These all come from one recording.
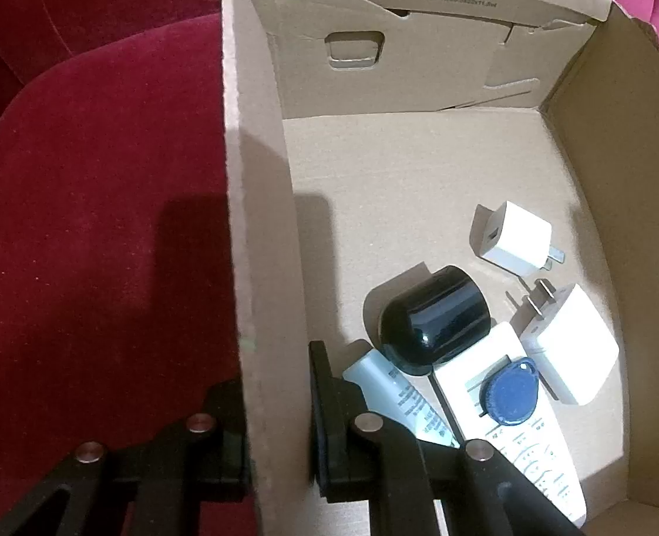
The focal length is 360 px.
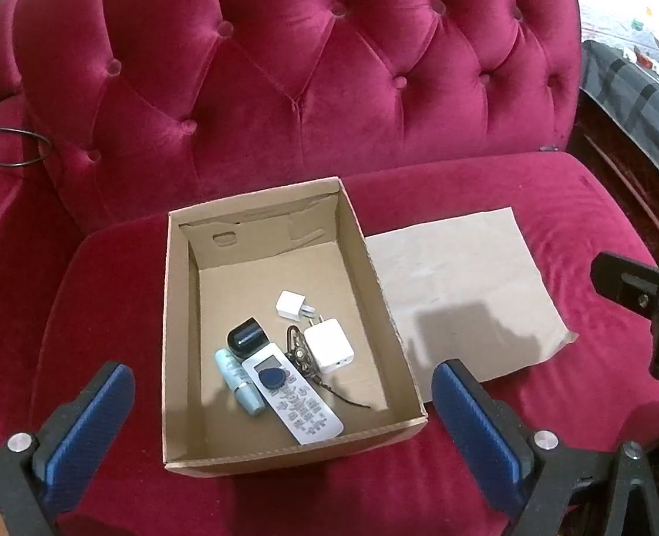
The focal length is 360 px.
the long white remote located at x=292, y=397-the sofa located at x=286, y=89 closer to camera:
the long white remote
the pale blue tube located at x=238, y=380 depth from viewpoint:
37.4 cm
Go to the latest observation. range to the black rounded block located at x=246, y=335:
39.5 cm
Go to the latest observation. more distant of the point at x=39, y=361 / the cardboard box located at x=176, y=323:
the point at x=39, y=361
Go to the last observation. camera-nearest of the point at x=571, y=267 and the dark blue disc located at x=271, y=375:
the dark blue disc located at x=271, y=375
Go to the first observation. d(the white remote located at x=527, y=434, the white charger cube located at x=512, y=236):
9.4 cm
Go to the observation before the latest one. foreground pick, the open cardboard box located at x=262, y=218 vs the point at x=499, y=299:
the open cardboard box located at x=262, y=218
